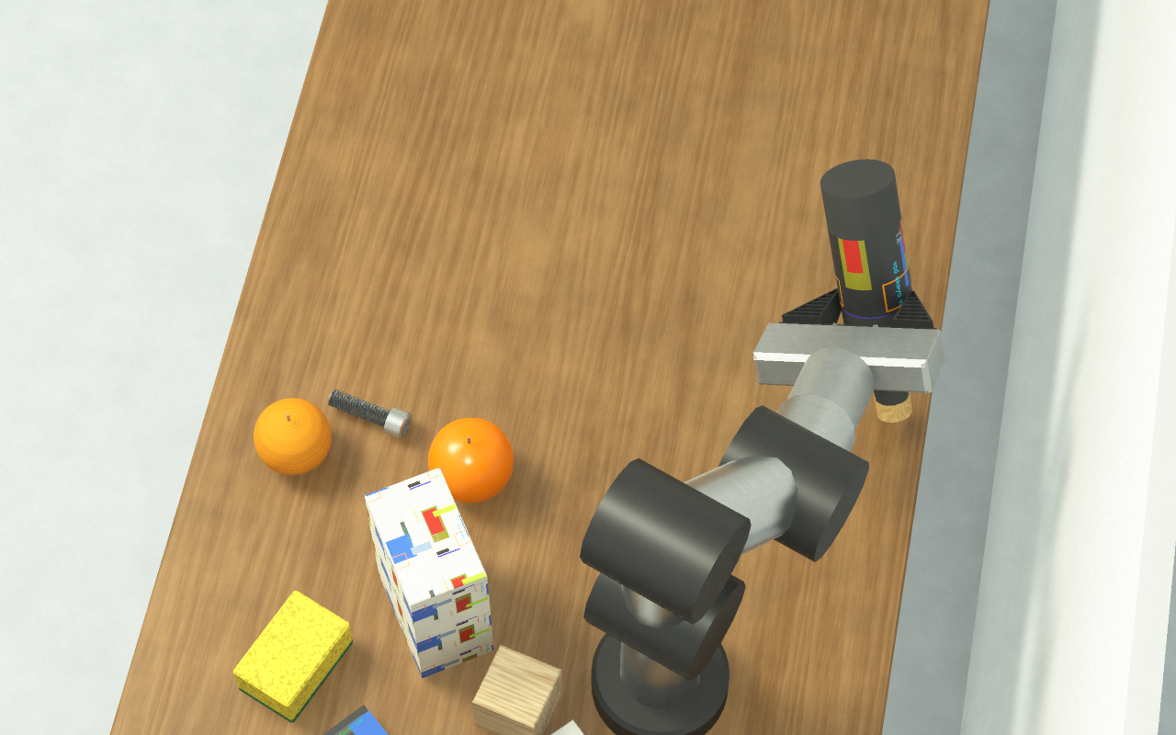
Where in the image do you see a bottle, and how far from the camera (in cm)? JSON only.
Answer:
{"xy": [868, 254], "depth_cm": 205.7}

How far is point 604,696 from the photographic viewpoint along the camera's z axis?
2046 millimetres

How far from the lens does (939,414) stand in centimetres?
296.3

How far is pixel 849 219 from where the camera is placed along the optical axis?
2041mm

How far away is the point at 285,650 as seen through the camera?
6.762 feet

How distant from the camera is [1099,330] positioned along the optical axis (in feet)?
6.693

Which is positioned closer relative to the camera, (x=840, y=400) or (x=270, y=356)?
(x=840, y=400)

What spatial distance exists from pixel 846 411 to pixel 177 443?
3.894ft

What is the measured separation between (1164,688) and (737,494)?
3.685 ft

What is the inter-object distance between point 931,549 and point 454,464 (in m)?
0.921

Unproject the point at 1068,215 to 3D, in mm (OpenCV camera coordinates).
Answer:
(472, -149, 2523)

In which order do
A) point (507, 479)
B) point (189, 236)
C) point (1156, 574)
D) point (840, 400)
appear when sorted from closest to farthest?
point (1156, 574)
point (840, 400)
point (507, 479)
point (189, 236)

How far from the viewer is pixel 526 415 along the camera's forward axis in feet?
7.235

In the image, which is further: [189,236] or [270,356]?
[189,236]

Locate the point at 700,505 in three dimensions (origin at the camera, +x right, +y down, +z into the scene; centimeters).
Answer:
(7.9, 9.7, 180.0)

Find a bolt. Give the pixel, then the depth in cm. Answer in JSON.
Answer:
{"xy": [373, 413], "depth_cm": 218.5}

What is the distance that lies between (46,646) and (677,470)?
0.960 metres

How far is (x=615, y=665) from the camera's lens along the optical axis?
2059 mm

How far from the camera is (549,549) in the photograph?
7.039 ft
